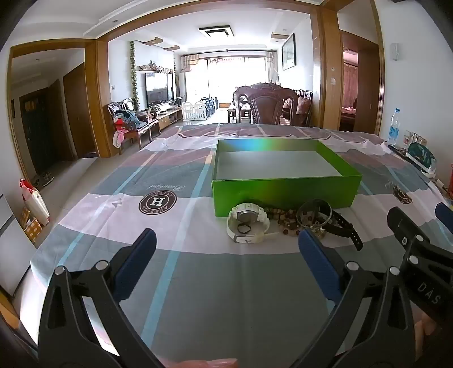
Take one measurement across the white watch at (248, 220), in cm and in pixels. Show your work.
True size ≈ 6.2 cm
Opposite edges: (246, 243), (250, 202)
Size in the image = sqrt((250 - 246)^2 + (243 - 202)^2) = 41 px
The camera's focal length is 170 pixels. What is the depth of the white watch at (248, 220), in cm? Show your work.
Distance from the camera = focal length * true size / size in the image = 170 * 6.2 / 41 = 25.7 cm
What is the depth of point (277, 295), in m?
0.167
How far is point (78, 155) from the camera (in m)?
2.868
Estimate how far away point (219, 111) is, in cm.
538.6
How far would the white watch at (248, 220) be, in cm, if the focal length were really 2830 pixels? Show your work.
Distance from the camera = focal length * true size / size in the image = 2830 * 6.2 / 41 = 428.0 cm
